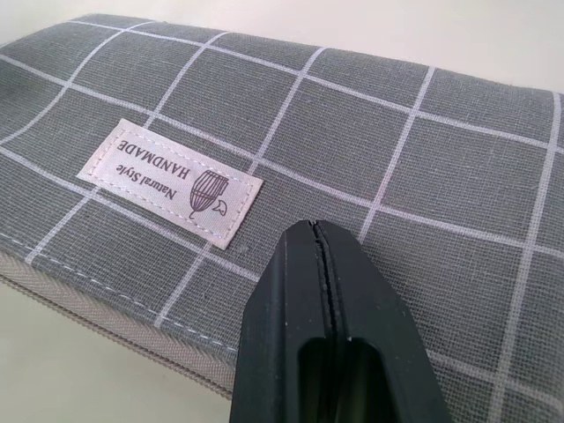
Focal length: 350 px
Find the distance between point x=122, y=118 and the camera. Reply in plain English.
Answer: The picture puts point x=122, y=118 at a depth of 4.8 in.
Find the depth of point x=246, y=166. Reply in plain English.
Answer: The camera depth at point x=246, y=166 is 4.3 in.
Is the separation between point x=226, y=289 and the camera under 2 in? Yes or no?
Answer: no
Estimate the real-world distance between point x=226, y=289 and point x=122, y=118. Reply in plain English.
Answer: The straight-line distance between point x=226, y=289 and point x=122, y=118 is 2.9 in.
